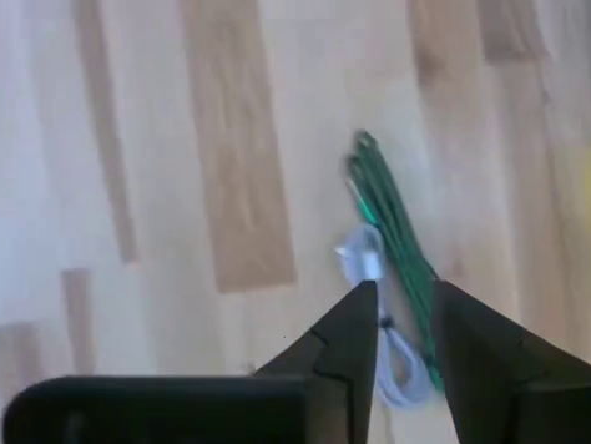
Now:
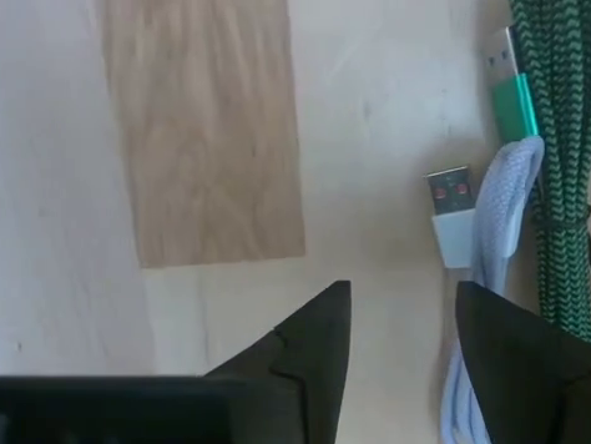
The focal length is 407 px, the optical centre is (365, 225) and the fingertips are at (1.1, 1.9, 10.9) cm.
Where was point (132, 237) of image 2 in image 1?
[214, 277]
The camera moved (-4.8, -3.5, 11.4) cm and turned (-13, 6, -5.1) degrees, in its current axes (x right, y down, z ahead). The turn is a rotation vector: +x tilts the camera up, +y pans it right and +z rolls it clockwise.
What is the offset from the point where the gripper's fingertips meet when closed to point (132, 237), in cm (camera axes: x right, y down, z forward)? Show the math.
Same point in image 1: (214, 277)
Lens distortion: small
With the camera's turn undone = (214, 277) rotated by (13, -6, 5.1) degrees = (163, 168)
Shift in y = 168 − 237 = -69 px
Pixels from centre = 168 − 225 = -57 px
Depth = (focal length × move down − pixels from centre × move ahead) / shift = (407 × (-3.5) − (-57) × 11.4) / (-69) = (-1424.5 − (-649.8)) / (-69) = -774.7 / (-69) = 11.2 cm
Right of the camera = (x − centre x) × depth / focal length = (132 − 365) × 11.2 / 407 = -6.4 cm
Down from the camera = (y − centre y) × depth / focal length = (237 − 225) × 11.2 / 407 = 0.3 cm
Offset = (right, down, depth) − fingertips = (-6.4, 0.3, 11.2) − (1.1, 1.9, 10.9) = (-7.5, -1.6, 0.3) cm
If I closed now, would that point be between the fingertips? no
